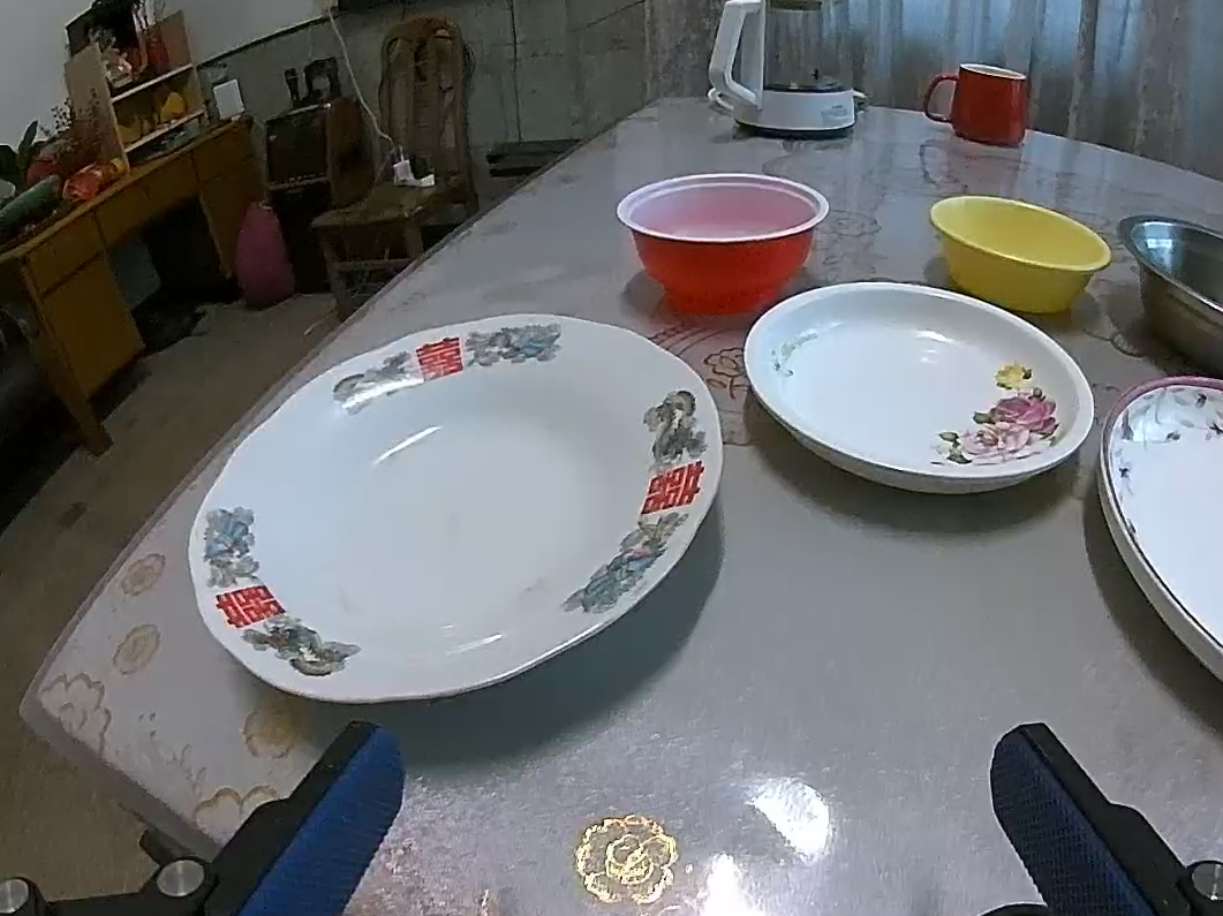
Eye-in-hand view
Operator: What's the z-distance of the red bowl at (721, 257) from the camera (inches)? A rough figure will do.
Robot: 13 in from the camera.
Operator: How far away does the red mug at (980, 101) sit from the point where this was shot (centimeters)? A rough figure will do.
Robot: 65 cm.
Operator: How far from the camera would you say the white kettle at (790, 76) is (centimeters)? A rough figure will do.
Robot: Roughly 63 cm from the viewpoint.
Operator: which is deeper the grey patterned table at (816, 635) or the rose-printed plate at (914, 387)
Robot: The rose-printed plate is further away.
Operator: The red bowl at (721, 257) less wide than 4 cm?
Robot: Nope.
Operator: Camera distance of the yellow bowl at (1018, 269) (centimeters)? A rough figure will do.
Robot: Approximately 35 cm.
